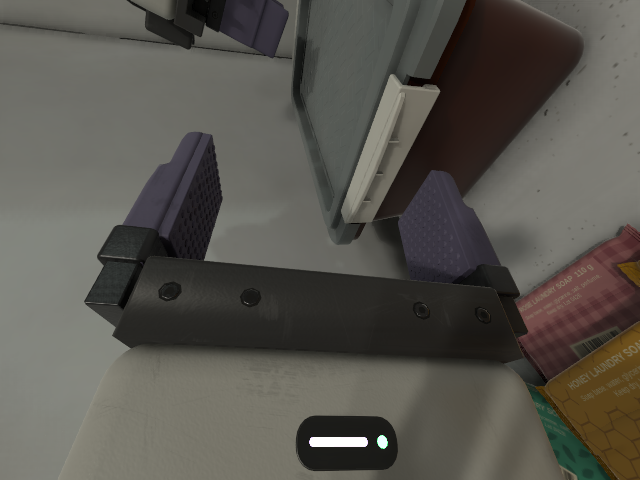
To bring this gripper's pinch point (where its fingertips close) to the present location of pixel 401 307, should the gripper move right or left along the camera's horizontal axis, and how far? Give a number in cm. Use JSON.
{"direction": "right", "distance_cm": 2.1}

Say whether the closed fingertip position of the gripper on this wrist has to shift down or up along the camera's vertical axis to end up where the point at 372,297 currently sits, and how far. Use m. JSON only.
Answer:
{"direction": "down", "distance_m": 0.041}

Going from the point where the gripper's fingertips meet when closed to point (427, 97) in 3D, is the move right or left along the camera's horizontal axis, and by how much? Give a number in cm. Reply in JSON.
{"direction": "right", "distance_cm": 5.6}

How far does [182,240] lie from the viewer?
0.087 metres

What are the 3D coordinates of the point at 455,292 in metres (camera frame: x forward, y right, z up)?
(0.074, 0.038, -0.015)

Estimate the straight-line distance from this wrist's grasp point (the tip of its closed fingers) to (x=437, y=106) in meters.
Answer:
0.102

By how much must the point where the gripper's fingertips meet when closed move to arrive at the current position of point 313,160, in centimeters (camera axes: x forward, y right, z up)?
(17.4, -0.8, 6.4)

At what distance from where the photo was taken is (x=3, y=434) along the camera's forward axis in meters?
0.226

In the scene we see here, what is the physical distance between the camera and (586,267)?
168mm

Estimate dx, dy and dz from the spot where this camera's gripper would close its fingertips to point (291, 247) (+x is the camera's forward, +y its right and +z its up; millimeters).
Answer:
(252, -41, -37)

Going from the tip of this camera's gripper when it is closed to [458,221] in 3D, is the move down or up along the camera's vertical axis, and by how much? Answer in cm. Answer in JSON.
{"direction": "down", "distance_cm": 1.9}

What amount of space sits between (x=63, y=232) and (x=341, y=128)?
0.361 metres

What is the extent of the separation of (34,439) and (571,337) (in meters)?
0.430

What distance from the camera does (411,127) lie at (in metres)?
0.153

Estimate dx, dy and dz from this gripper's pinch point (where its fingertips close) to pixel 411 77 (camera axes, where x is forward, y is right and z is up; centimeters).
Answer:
(0.7, 4.6, 5.7)

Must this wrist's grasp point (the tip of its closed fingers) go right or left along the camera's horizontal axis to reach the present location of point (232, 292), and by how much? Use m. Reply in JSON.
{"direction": "left", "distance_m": 0.021}

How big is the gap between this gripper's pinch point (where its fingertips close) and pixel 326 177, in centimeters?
16.2

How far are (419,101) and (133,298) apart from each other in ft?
0.496

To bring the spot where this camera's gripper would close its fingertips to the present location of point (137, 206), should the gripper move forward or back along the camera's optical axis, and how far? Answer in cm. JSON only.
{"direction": "back", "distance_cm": 4.9}

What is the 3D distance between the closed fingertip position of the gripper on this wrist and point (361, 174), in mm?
62
